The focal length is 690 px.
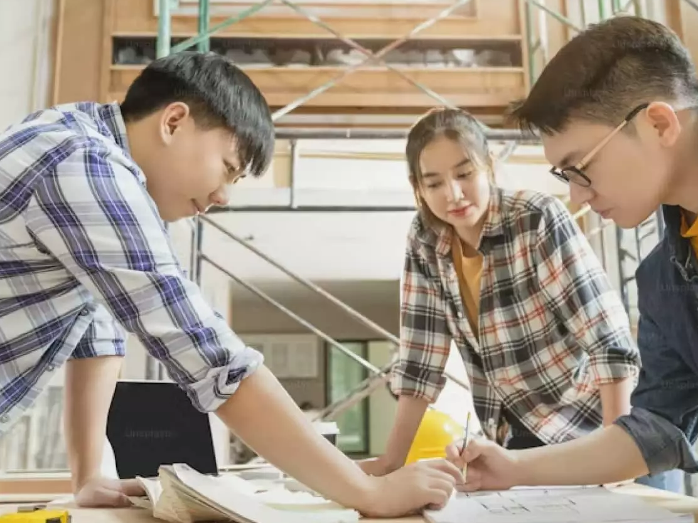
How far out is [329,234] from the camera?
9.07ft

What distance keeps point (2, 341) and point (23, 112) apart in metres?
2.08

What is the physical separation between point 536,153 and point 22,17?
79.5 inches

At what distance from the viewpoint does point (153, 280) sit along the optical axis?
642 millimetres

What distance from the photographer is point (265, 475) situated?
1.17 m

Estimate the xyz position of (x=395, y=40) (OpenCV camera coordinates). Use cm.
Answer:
(17, -80, 249)

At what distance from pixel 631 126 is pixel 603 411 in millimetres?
519

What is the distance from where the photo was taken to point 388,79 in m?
2.48

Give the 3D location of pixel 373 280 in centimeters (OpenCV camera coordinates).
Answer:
(10, 8, 277)

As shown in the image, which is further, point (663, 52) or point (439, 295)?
point (439, 295)

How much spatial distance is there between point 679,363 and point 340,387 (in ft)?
9.41

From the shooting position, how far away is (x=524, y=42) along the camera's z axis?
2543 millimetres

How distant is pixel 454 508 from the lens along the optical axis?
717 mm

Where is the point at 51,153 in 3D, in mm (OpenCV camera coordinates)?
(-290, -105, 670)

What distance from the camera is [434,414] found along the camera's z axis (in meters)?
2.00

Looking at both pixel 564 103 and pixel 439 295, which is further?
pixel 439 295

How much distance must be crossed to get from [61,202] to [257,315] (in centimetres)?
276

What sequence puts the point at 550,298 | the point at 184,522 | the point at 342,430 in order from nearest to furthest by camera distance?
the point at 184,522
the point at 550,298
the point at 342,430

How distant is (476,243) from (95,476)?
745 millimetres

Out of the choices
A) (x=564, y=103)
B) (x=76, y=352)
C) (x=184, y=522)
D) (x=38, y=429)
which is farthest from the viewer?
(x=38, y=429)

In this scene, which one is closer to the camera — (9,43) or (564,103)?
(564,103)

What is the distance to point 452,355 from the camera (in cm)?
273

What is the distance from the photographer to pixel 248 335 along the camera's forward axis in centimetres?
356
